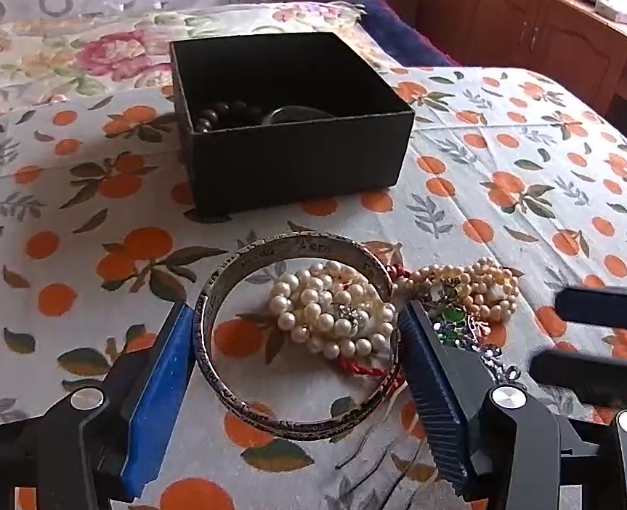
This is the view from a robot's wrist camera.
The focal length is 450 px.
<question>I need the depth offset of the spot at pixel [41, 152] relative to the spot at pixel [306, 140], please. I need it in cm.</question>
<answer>4.3</answer>
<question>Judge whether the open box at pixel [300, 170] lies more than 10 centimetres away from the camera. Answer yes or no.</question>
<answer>yes</answer>
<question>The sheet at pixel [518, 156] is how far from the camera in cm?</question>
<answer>33.0</answer>
